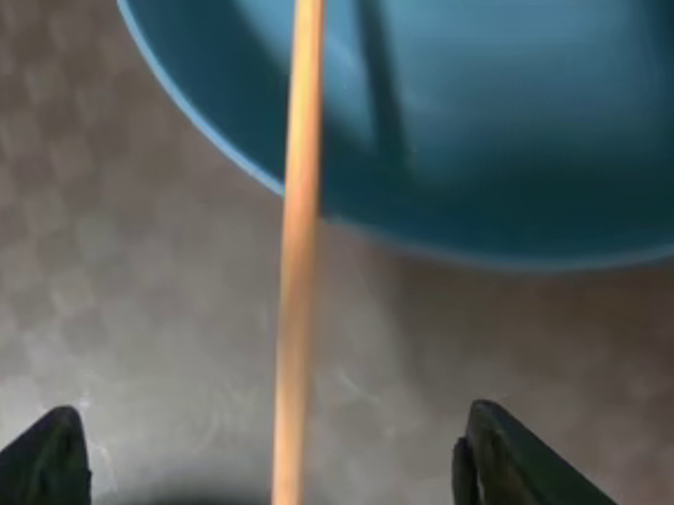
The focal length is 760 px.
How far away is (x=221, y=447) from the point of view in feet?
0.697

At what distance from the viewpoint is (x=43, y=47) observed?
217 millimetres

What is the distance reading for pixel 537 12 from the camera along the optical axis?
211 mm

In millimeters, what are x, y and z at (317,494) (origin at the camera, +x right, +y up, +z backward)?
(-6, -65, -212)

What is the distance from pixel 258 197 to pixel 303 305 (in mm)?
71

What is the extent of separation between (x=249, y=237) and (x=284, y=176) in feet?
0.158

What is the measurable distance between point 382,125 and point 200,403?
0.303 feet

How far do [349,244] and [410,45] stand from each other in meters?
0.058

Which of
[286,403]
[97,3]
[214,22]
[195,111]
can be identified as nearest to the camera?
[286,403]

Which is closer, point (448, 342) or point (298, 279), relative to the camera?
point (298, 279)

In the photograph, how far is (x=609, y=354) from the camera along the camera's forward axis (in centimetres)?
21.1

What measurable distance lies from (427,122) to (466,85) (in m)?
0.015

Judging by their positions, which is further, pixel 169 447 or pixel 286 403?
pixel 169 447

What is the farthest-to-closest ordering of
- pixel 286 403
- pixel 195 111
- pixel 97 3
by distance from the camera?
pixel 97 3 → pixel 195 111 → pixel 286 403

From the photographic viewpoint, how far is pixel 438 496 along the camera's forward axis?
211 millimetres

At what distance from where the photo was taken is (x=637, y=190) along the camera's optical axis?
7.34 inches

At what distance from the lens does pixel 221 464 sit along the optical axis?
212mm

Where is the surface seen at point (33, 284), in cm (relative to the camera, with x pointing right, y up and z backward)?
(-8.8, -0.9, -21.5)

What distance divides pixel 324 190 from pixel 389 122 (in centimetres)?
4.5

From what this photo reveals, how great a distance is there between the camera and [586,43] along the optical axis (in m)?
0.210

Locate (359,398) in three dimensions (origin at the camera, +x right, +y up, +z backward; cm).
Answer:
(0.5, -3.9, -21.2)

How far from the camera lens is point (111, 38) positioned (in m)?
0.217

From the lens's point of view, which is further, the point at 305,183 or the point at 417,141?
the point at 417,141
